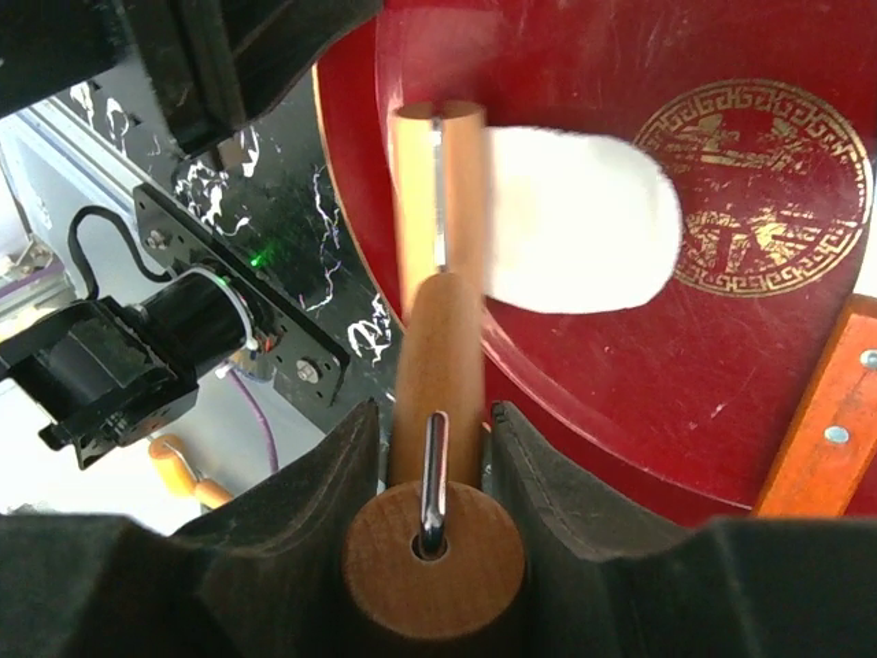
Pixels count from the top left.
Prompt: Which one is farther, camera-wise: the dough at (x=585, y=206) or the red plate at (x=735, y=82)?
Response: the dough

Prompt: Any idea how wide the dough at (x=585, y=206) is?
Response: 7.0 cm

